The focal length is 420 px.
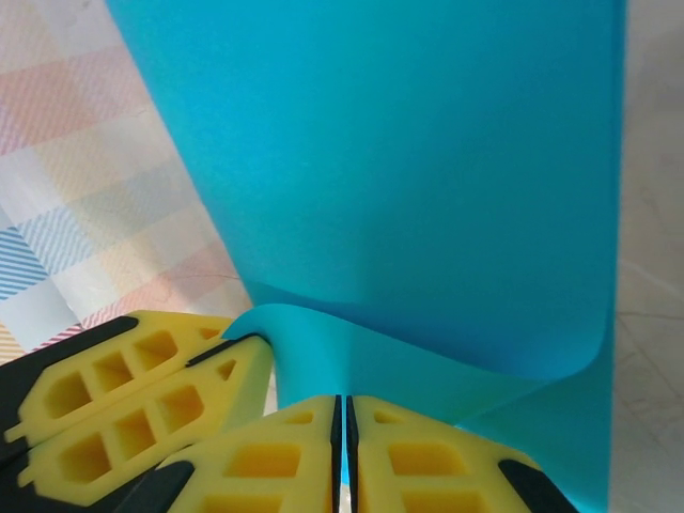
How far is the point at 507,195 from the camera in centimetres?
5.5

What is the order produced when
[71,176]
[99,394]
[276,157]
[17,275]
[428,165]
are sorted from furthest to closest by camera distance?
1. [17,275]
2. [71,176]
3. [99,394]
4. [276,157]
5. [428,165]

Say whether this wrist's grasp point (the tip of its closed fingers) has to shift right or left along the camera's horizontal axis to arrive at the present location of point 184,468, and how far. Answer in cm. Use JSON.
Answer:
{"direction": "left", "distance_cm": 2.4}

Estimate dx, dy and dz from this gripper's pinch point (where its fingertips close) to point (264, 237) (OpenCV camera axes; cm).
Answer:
(-1.9, -4.0, 1.0)

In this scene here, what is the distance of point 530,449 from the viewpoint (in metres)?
0.076

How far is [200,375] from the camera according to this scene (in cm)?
11.4

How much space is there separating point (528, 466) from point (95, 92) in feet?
0.485

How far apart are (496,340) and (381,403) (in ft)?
0.091

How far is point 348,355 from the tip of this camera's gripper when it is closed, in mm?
13

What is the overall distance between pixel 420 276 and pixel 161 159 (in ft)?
0.287

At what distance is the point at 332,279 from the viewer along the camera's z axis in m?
0.091

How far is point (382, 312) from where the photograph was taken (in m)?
0.084

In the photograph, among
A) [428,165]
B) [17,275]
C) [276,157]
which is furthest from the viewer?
[17,275]

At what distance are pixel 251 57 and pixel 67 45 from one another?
0.292 feet

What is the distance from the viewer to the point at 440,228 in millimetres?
64

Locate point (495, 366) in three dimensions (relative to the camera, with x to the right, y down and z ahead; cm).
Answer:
(2.6, 1.8, 7.0)

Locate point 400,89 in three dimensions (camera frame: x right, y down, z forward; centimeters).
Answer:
(0.9, -2.3, 5.7)

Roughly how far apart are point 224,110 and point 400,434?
71mm

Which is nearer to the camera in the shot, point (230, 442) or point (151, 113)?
point (230, 442)

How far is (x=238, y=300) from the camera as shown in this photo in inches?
5.43

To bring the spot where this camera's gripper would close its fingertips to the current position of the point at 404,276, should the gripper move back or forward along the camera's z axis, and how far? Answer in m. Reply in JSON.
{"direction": "back", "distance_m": 0.018}

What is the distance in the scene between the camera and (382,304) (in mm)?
82

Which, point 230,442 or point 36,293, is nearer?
point 230,442

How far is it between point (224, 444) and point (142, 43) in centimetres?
8.8

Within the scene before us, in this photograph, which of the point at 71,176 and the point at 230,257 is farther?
the point at 71,176

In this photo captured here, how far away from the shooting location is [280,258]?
0.103 meters

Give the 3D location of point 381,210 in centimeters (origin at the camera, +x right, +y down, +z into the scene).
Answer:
(0.7, -0.8, 7.1)
